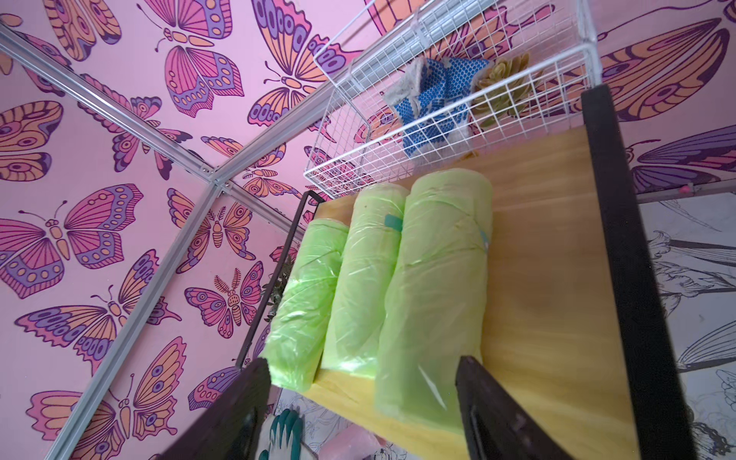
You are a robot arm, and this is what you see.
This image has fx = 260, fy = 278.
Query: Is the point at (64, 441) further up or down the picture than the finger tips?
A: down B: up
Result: A: down
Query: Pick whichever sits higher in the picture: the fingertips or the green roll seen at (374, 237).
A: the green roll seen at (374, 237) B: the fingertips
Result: A: the green roll seen at (374, 237)
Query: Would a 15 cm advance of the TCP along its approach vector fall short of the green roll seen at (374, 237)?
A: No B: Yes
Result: A: No
